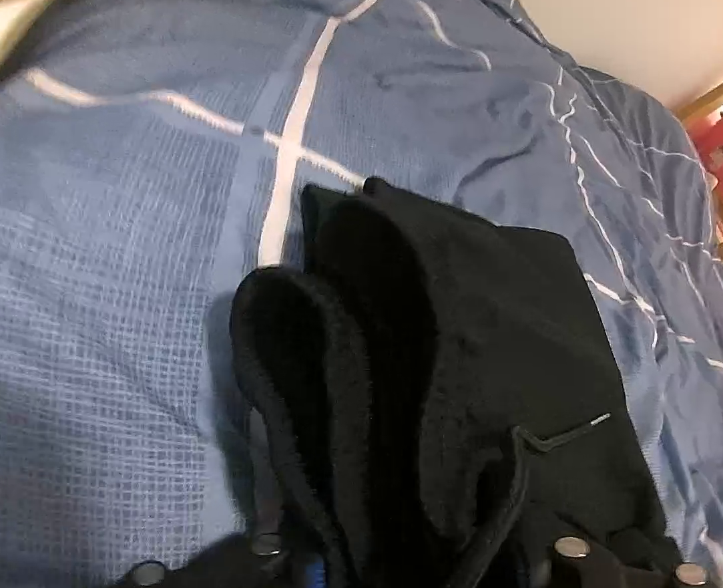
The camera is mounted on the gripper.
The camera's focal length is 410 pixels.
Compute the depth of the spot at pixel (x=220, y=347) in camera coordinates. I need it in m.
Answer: Around 0.095 metres.
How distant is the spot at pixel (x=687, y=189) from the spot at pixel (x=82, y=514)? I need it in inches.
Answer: They're about 43.9 inches apart.
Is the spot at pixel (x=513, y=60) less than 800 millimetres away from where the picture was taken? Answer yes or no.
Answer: Yes.
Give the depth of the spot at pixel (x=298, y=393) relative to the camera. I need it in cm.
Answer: Looks like 9.0 centimetres.
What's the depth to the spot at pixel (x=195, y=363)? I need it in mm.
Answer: Approximately 90 millimetres.
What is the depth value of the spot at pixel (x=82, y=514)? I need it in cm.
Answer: I'd say 5.7 centimetres.
